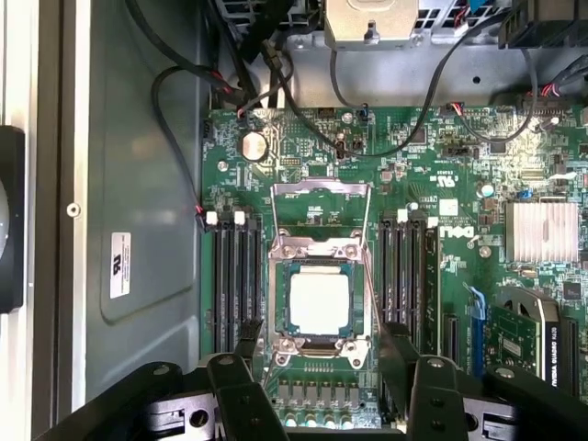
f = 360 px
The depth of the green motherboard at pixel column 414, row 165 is 26.6 centimetres.
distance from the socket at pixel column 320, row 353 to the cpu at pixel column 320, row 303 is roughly 3.7 centimetres
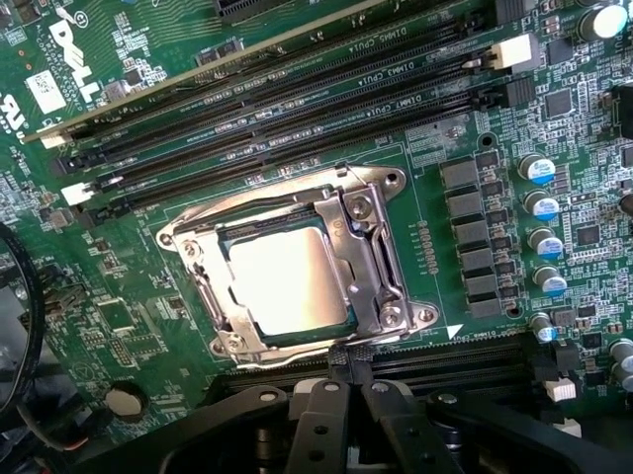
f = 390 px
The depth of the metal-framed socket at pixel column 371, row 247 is 14.3 centimetres.
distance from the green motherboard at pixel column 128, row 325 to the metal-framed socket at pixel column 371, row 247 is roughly 12.6 centimetres
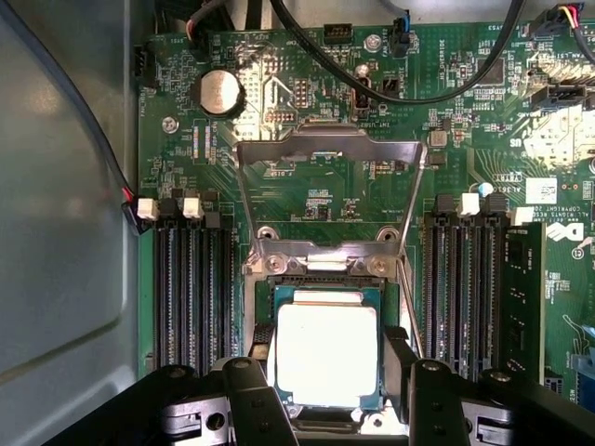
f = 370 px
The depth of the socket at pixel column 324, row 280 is 16.3 centimetres.
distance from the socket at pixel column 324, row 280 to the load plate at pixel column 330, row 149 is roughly 6.8 centimetres
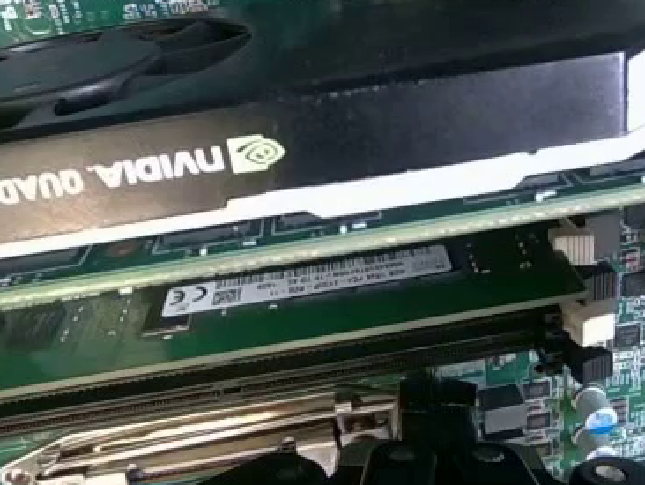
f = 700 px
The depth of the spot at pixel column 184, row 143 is 6.1 centimetres.
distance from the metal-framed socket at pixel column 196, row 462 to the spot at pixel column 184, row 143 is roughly 12.6 centimetres
